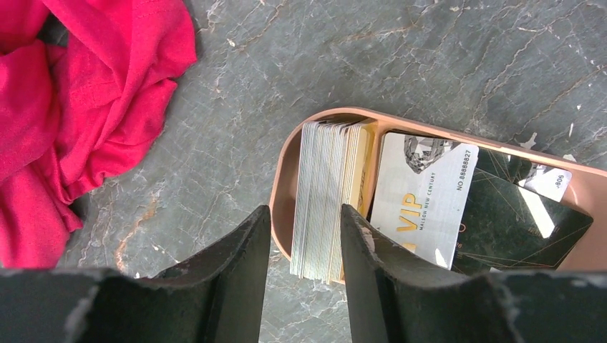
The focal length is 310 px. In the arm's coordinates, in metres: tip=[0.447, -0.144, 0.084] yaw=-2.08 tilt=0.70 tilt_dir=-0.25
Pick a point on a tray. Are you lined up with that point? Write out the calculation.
Tray: pixel (585, 198)
Going straight down, the gripper lands at: (309, 204)
Offset right in the picture ≈ 0.157 m
Offset up in the picture ≈ -0.005 m
Picture right, in the arm's axes = (cos(yaw), sin(yaw)) = (cos(-2.08), sin(-2.08)) = (-0.487, -0.873)
Picture up, in the arm's axes = (-sin(yaw), cos(yaw)) = (0.873, -0.487)
Move = offset right × picture right + offset up × picture up = 0.157 × (-0.487, -0.873) + (-0.005) × (0.873, -0.487) = (-0.081, -0.135) m
New position = tip + move = (0.447, -0.144) + (-0.081, -0.135) = (0.366, -0.279) m
Length of the move = √((-0.081)² + (-0.135)²) = 0.157 m
Lined up (within 0.02 m)? 0.157 ≥ 0.02, so no
